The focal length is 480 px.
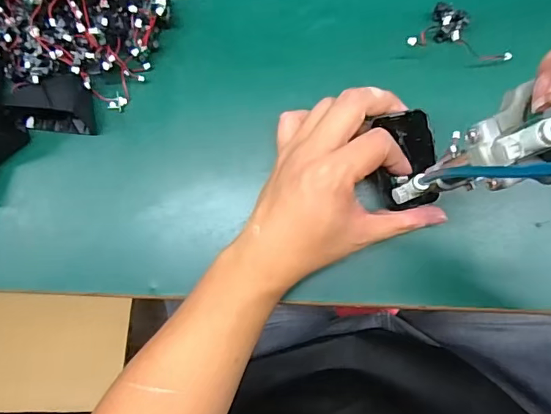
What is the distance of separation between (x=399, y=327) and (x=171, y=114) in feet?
1.104

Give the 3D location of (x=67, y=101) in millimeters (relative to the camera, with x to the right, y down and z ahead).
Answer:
(-171, -84, 385)

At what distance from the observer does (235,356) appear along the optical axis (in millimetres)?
354

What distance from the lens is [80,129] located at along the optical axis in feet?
1.346

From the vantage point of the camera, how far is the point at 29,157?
0.419 meters

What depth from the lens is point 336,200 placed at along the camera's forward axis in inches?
12.85

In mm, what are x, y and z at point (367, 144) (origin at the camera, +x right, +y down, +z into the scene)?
(60, -41, 331)

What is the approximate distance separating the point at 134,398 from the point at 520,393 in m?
0.377

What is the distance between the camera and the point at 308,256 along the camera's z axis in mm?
349

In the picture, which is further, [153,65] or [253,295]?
[153,65]

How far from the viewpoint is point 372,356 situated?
16.87 inches

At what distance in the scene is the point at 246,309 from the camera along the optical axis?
1.147 feet

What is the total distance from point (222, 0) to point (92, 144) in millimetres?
163

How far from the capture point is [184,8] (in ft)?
1.350

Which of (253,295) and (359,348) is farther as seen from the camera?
(359,348)

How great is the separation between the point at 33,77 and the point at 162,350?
0.821 ft

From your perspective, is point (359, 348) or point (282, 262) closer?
point (282, 262)

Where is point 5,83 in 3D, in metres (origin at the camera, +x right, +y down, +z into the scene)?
(-0.229, -0.103, 0.396)

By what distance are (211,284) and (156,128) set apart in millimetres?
147

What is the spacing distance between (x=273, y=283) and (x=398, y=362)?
0.144m

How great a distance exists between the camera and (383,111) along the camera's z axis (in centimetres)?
35.0
